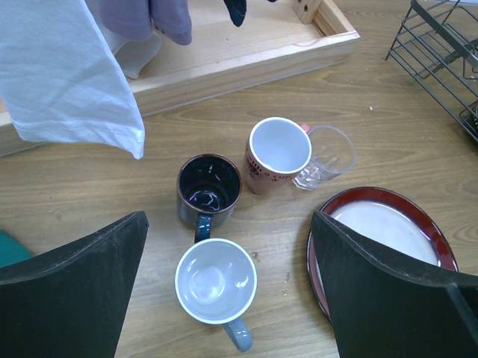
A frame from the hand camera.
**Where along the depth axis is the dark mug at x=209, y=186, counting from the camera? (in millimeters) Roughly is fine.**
Roughly 345 millimetres from the viewpoint.

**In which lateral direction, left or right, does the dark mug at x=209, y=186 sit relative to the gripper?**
Left, as far as I can tell.

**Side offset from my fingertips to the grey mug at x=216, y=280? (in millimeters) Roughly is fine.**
I'd say 20 millimetres left.

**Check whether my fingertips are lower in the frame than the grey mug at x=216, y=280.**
No.

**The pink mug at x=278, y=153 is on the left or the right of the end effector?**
Easy: right.

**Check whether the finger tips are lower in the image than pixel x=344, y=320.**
No.

